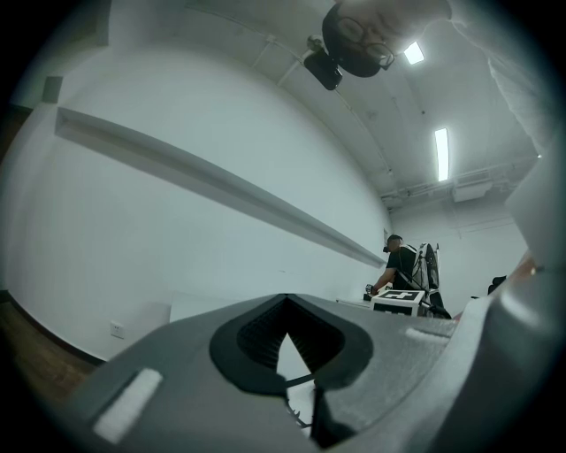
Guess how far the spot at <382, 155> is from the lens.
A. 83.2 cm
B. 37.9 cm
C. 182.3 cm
C. 182.3 cm
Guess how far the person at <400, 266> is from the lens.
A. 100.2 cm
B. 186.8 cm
A. 100.2 cm
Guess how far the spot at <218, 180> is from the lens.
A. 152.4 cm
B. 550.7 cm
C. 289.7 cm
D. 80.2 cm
D. 80.2 cm
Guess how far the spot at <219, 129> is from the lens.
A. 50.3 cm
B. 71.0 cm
B. 71.0 cm
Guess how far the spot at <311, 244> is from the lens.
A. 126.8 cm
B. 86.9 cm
A. 126.8 cm
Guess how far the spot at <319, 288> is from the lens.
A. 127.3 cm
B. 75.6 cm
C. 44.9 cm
A. 127.3 cm
